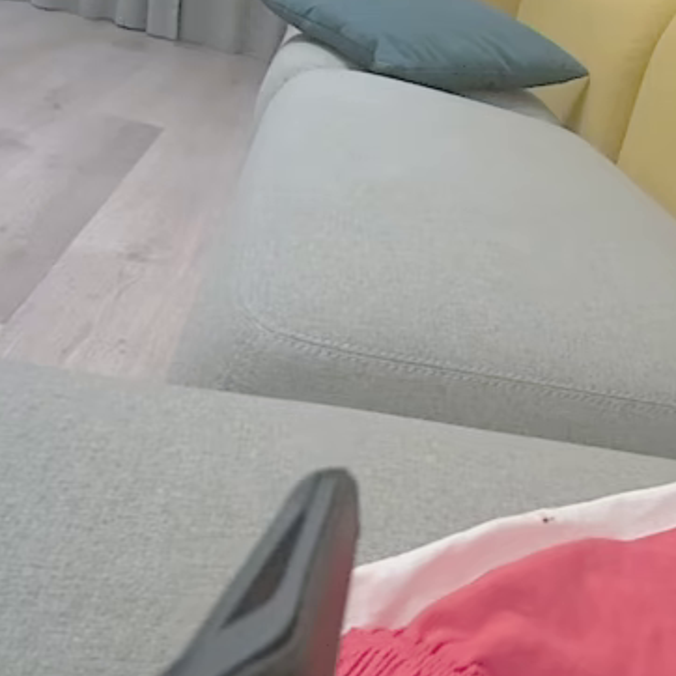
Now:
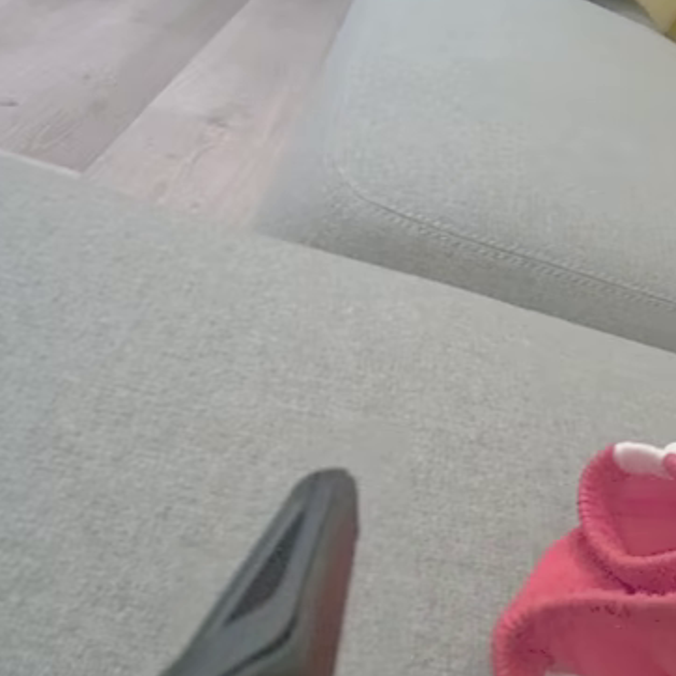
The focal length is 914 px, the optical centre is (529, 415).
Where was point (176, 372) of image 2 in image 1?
[81, 543]
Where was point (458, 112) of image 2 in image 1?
[358, 235]
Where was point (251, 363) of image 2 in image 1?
[155, 522]
